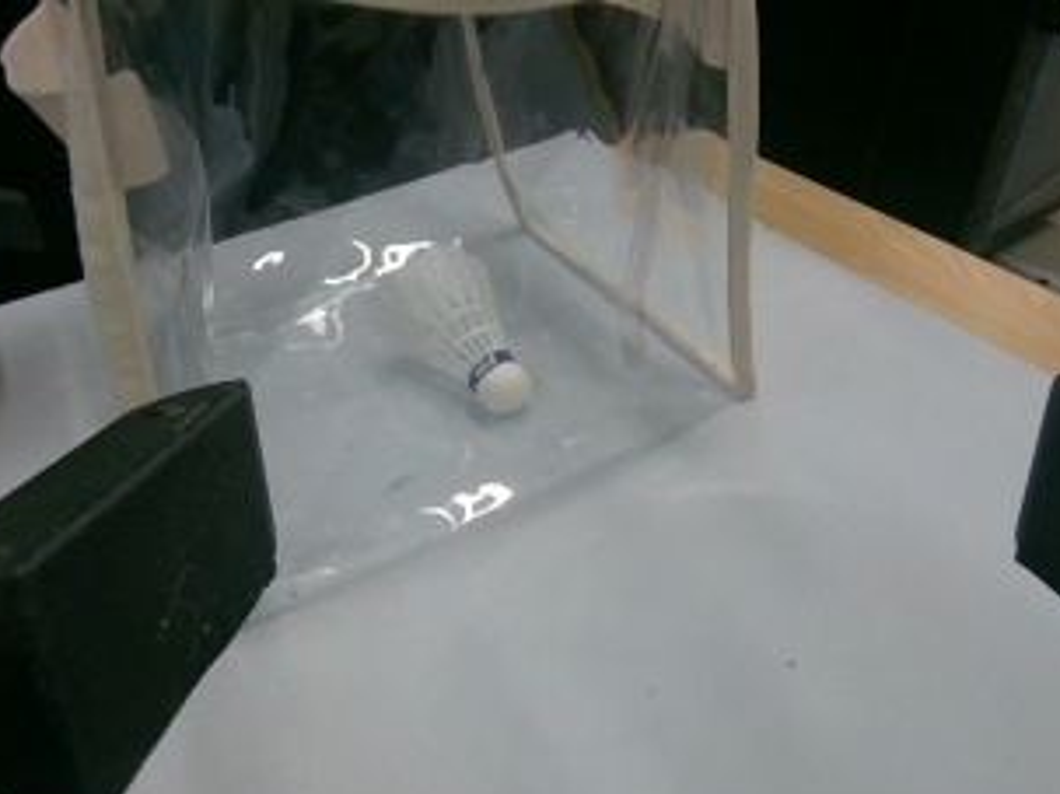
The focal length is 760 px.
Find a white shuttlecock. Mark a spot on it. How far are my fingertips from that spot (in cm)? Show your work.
Where the fingertips would meet: pixel (650, 463), depth: about 11.2 cm
White shuttlecock: pixel (463, 323), depth: about 34.9 cm
Ahead = object depth - fingertip depth = 34.9 - 11.2 = 23.7 cm
Right of the fingertips: about -6.7 cm
Down from the fingertips: about -5.0 cm
Distance = sqrt(ahead^2 + right^2 + down^2) = sqrt(23.7^2 + (-6.7)^2 + (-5.0)^2) = 25.1 cm
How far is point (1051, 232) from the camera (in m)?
1.748
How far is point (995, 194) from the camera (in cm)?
145.3
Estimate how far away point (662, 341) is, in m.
0.387
